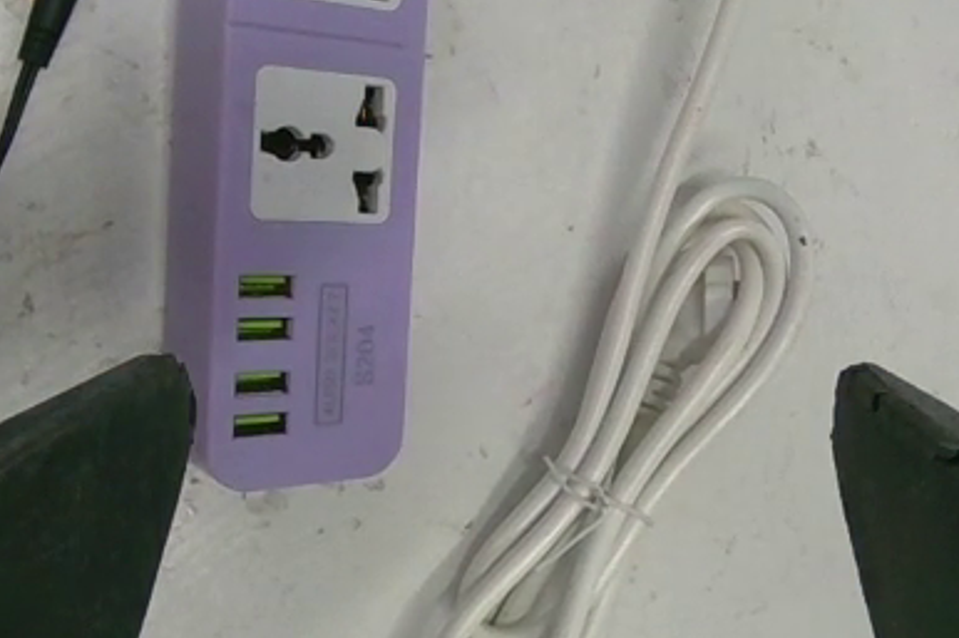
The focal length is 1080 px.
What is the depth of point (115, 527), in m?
0.12
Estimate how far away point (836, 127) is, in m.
0.37
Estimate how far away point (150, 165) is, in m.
0.26
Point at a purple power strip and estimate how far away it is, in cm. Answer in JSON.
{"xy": [306, 122], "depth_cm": 24.0}
